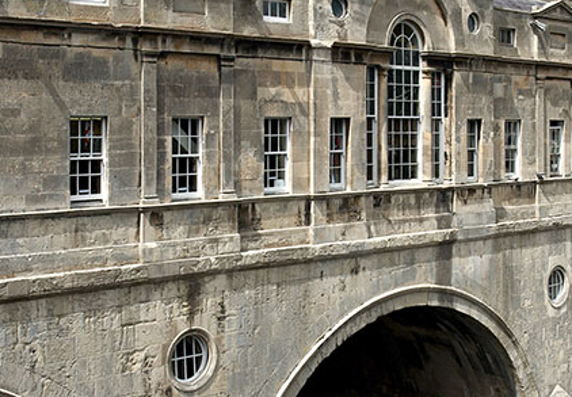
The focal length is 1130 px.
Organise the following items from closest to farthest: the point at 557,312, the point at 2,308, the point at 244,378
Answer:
the point at 2,308, the point at 244,378, the point at 557,312

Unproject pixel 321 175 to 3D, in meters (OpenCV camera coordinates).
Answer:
(0.58, -0.36, 18.23)

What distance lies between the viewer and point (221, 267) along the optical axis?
53.5ft

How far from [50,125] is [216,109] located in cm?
284

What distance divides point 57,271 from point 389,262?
22.5 feet

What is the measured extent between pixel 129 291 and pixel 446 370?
10789 mm

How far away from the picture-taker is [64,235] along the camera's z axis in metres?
14.6

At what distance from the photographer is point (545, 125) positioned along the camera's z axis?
23.8 meters

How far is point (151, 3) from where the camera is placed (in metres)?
15.6

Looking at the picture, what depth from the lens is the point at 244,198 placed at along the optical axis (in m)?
16.8

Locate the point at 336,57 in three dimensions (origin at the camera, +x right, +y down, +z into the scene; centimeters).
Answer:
(83, -227, 1858)

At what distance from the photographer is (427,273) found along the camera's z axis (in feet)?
66.7

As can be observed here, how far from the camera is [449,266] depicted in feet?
68.3

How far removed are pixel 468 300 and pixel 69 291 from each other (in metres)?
9.41

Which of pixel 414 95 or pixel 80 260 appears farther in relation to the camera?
pixel 414 95

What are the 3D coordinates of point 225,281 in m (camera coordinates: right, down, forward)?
(-0.88, 1.21, 16.49)

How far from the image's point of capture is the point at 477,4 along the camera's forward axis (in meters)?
21.6

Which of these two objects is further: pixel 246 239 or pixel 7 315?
pixel 246 239

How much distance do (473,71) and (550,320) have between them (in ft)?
19.2

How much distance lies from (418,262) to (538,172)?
4759 mm

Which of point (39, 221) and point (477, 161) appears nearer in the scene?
point (39, 221)

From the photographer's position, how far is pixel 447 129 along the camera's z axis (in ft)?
69.4

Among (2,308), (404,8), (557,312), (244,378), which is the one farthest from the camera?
(557,312)
